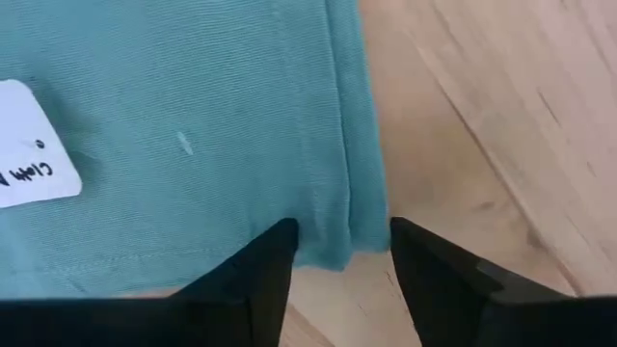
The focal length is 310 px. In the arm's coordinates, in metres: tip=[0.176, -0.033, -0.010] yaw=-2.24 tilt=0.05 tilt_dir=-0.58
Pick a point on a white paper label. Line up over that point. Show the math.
White paper label: at (40, 176)
Spot straight below the gripper: (339, 227)
Error right in the picture ~ -0.091 m
Error up in the picture ~ 0.023 m
Picture right, in the arm's axes = (cos(yaw), sin(yaw)) = (cos(-2.24), sin(-2.24)) = (-0.620, -0.784)
Picture up, in the arm's axes = (-sin(yaw), cos(yaw)) = (0.784, -0.620)
Move = error right * picture right + error up * picture up = -0.091 * (-0.620, -0.784) + 0.023 * (0.784, -0.620) = (0.074, 0.057) m
Target = tip + move = (0.176, -0.033) + (0.074, 0.057) = (0.250, 0.024) m
Length of the move = sqrt(0.074**2 + 0.057**2) = 0.093 m
Lined up already (within 0.02 m)? 0.093 >= 0.02, so no
